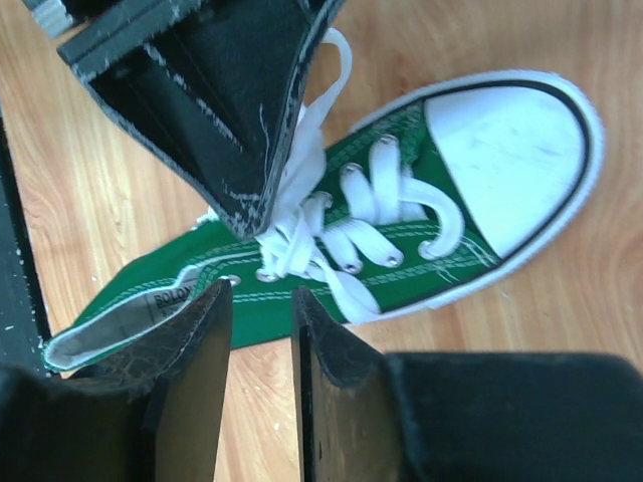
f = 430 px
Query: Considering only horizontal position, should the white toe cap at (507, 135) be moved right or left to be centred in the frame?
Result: left
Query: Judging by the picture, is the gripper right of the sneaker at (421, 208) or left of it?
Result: left
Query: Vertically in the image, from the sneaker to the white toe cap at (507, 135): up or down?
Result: up
